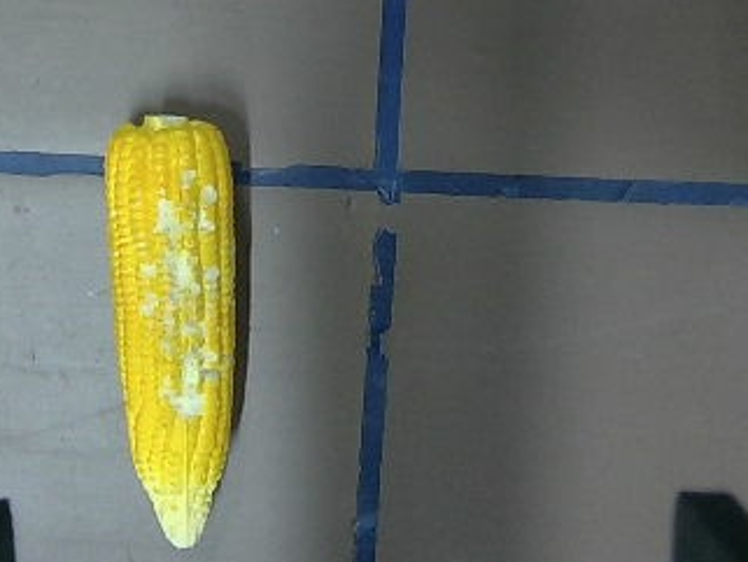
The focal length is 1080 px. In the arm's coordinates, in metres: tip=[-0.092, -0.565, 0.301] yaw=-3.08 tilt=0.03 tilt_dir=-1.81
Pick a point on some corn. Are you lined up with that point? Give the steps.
Corn: at (168, 187)
Going straight down, the gripper lands at: (280, 206)
Gap right in the picture ≈ -0.043 m
Gap up in the picture ≈ 0.016 m
Picture right, in the arm's axes = (cos(yaw), sin(yaw)) = (cos(-3.08), sin(-3.08)) = (-0.998, -0.062)
Picture up, in the arm's axes = (-sin(yaw), cos(yaw)) = (0.062, -0.998)
Move = gap right × picture right + gap up × picture up = -0.043 × (-0.998, -0.062) + 0.016 × (0.062, -0.998) = (0.044, -0.013) m
New position = tip + move = (-0.092, -0.565) + (0.044, -0.013) = (-0.048, -0.578) m
Distance to move = √(0.044² + (-0.013)²) = 0.046 m
Lined up (within 0.02 m)? 0.046 ≥ 0.02, so no
